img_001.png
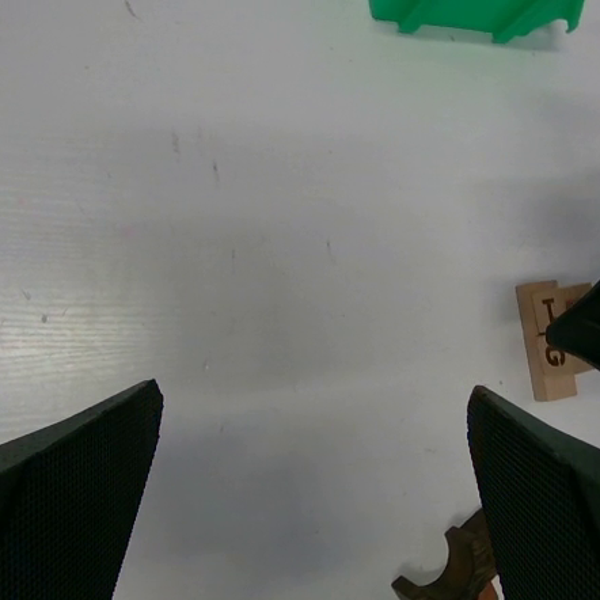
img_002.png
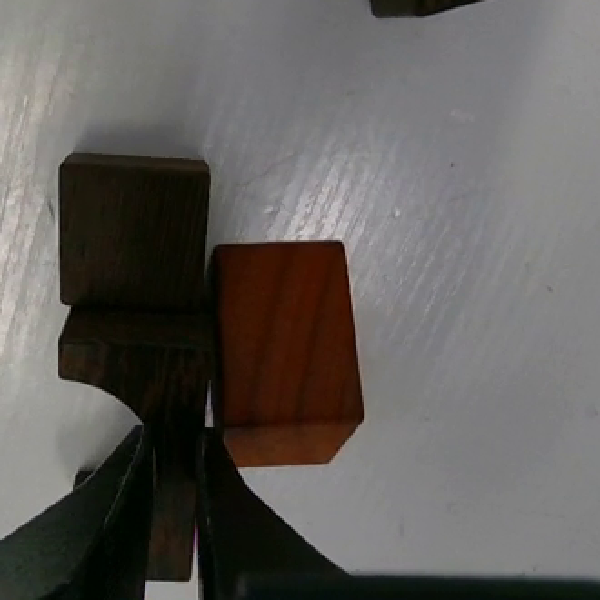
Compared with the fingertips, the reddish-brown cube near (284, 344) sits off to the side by 2.3cm right.
